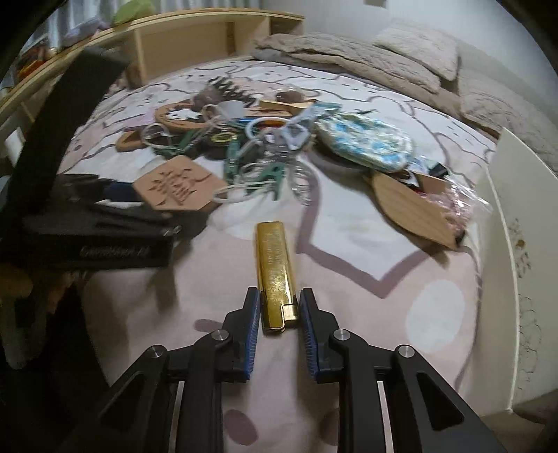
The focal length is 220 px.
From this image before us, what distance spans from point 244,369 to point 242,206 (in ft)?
0.457

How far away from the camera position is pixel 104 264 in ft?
0.242

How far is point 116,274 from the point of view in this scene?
0.135 metres

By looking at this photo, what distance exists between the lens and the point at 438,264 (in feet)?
0.463

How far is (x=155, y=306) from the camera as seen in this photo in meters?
0.121

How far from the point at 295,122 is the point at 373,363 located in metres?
0.266

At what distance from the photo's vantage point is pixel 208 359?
0.063 metres

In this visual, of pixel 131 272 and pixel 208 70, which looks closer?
pixel 131 272

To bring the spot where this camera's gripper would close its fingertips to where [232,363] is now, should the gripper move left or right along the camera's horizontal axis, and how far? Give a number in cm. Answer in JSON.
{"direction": "left", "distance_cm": 1.8}

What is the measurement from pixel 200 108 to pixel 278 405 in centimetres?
37.7

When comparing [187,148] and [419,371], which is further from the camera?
[187,148]

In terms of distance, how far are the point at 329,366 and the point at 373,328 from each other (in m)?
0.063

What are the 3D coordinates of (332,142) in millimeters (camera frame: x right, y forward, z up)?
(51, 194, 96)

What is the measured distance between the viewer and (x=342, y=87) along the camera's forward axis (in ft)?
1.646

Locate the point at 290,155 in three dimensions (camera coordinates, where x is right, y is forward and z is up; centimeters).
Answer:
(1.0, 22.2, 9.2)

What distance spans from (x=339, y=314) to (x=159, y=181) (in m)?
0.177

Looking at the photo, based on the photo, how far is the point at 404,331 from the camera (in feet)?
0.360

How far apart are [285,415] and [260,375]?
2.6 cm

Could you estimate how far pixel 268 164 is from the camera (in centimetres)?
21.8

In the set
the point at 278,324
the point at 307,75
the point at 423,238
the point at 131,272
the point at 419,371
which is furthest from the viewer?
the point at 307,75

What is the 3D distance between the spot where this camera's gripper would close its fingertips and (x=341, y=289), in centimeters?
3.8

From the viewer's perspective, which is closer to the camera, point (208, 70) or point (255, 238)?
point (255, 238)

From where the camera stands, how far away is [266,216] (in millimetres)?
173

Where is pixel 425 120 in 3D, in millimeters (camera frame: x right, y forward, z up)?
(355, 380, 294)

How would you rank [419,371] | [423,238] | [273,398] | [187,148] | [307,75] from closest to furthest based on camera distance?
1. [419,371]
2. [273,398]
3. [423,238]
4. [187,148]
5. [307,75]

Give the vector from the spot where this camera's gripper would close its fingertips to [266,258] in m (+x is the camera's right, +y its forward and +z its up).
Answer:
(-0.010, 0.010, 0.025)

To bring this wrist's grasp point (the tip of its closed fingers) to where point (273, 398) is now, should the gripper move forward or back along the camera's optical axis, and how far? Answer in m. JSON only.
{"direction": "back", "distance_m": 0.040}
